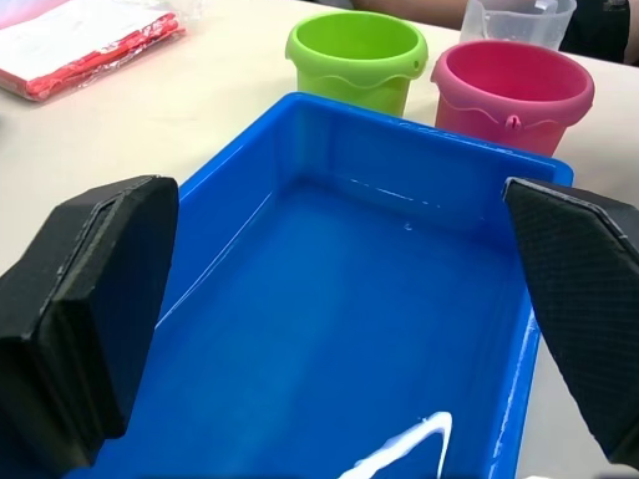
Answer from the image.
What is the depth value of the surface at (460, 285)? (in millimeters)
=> 313
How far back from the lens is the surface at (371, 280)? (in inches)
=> 12.3
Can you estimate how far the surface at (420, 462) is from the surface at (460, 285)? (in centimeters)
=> 12.0
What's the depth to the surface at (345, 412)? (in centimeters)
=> 24.7
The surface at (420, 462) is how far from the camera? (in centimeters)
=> 22.7
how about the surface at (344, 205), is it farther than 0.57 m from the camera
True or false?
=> False.
